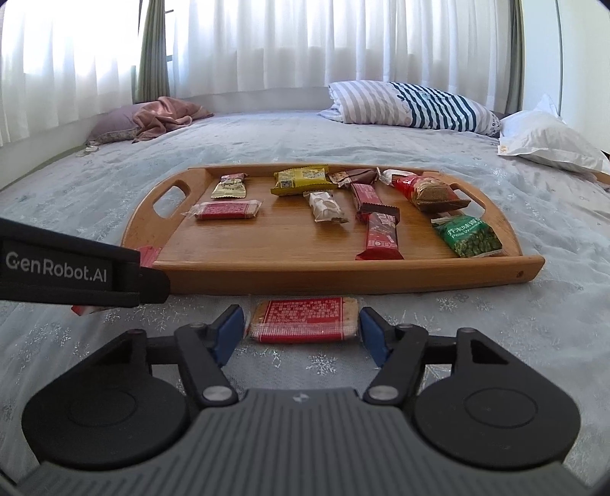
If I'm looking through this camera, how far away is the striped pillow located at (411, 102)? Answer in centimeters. 112.0 cm
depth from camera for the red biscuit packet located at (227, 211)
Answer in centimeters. 28.0 cm
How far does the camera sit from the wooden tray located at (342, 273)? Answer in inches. 7.1 in
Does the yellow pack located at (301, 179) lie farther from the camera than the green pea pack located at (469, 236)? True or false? true
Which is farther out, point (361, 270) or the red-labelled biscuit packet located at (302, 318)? point (361, 270)
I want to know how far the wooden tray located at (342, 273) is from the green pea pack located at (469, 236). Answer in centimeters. 12.0 cm
